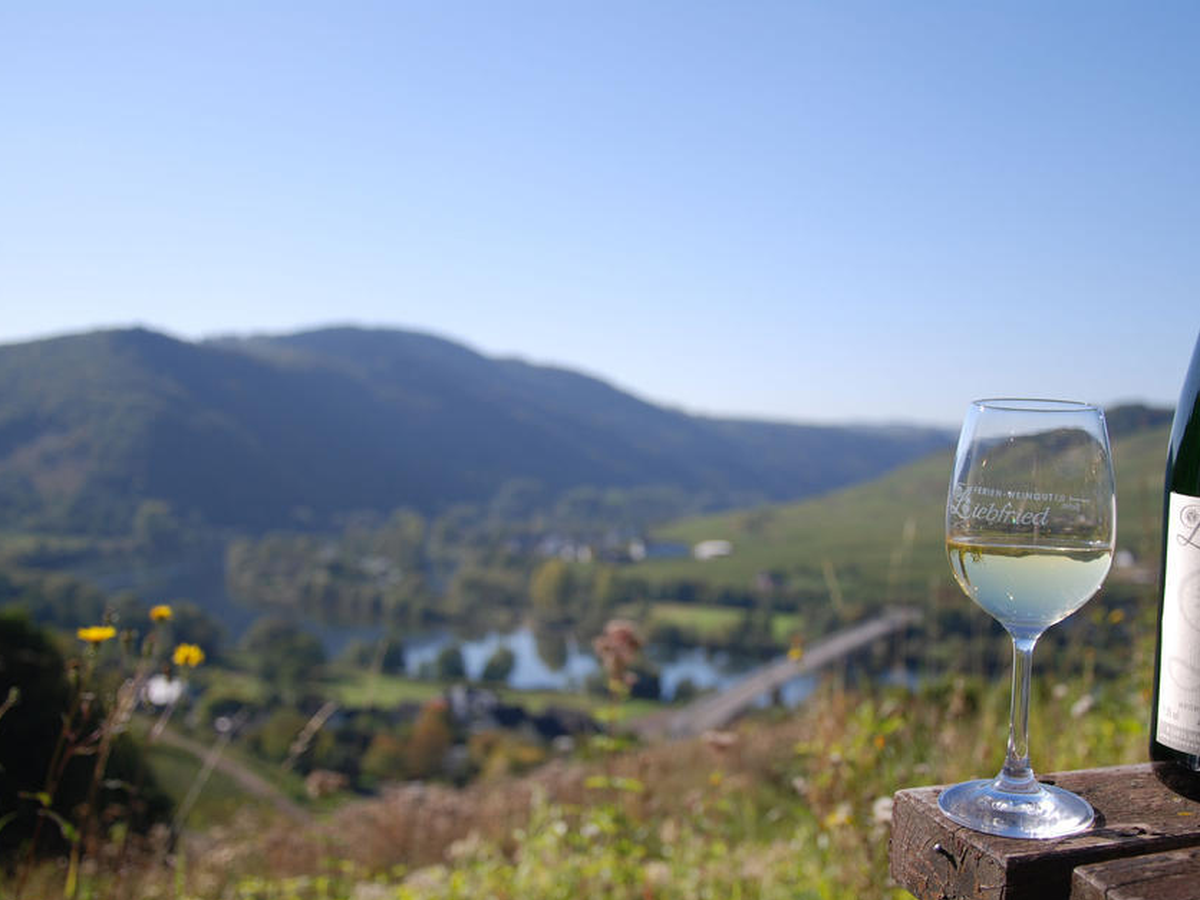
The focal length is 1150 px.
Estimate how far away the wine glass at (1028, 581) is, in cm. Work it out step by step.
Edges: (1034, 398), (1023, 840)
Real span ≈ 19.3 cm
Span in the image = √((1034 - 1023)² + (840 - 398)²) = 442 px
Depth = focal length × real span / span in the image = 1150 × 19.3 / 442 = 50.2 cm
